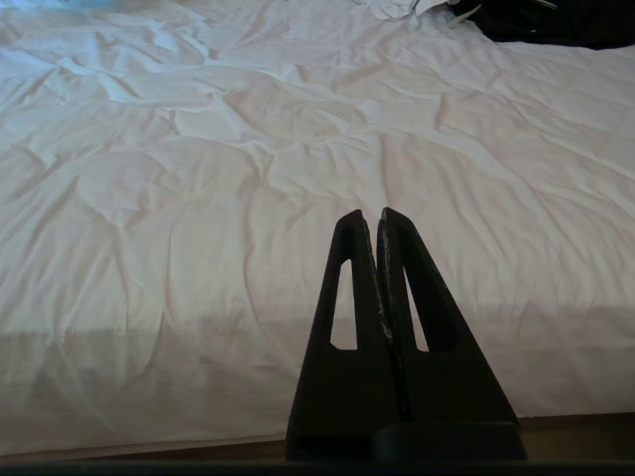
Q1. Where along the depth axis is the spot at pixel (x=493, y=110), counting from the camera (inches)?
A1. 26.3in

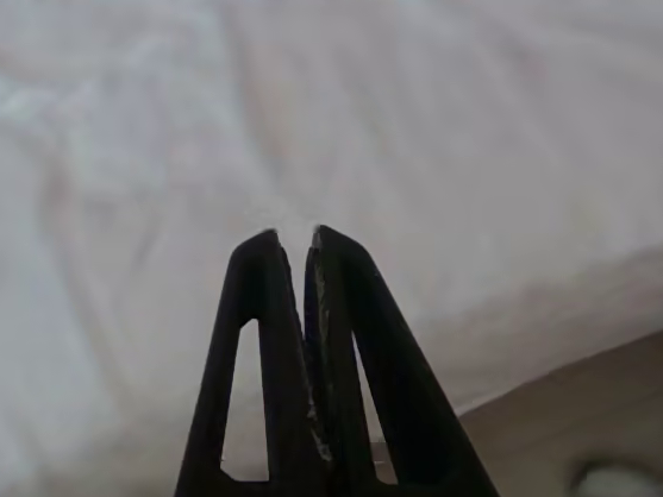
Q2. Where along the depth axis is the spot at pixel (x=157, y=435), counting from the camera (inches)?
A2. 21.6in

